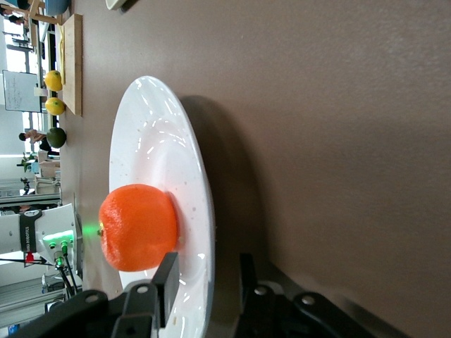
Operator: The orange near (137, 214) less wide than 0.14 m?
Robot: yep
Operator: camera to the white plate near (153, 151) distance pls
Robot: 0.270 m
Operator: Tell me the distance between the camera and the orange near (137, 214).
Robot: 0.213 m
